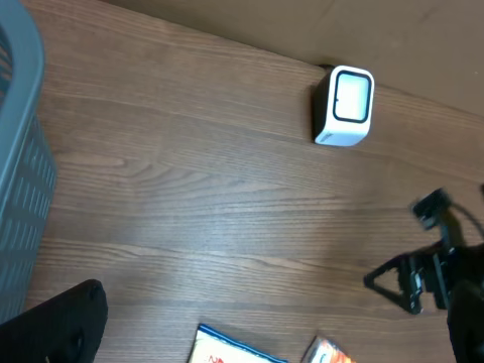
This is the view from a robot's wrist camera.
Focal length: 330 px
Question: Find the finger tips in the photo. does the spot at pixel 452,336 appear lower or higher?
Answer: lower

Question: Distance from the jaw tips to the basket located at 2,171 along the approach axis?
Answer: 0.111 m

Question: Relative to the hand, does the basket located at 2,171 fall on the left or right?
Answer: left

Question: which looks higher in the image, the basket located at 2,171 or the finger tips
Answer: the basket located at 2,171

